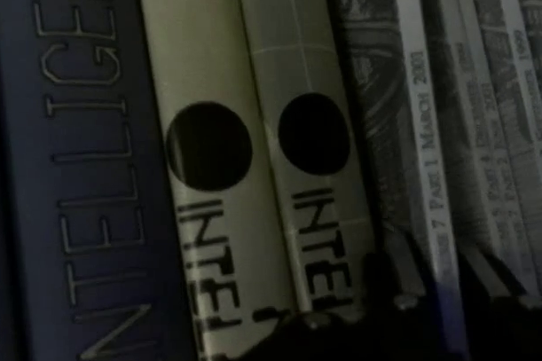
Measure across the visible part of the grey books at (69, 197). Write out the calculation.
True span ≈ 3.5 cm
Opposite edges: (14, 204), (169, 187)
Apparent span = √((169 − 14)² + (204 − 187)²) = 156 px
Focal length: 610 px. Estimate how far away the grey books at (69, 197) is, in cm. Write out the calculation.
Distance from the camera = focal length × true span / apparent span = 610 × 3.5 / 156 = 13.7 cm
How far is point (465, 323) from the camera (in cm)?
13.7
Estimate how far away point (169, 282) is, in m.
0.148
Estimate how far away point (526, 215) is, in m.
0.142
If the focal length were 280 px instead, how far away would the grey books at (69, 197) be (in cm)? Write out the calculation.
Distance from the camera = focal length × true span / apparent span = 280 × 3.5 / 156 = 6.3 cm
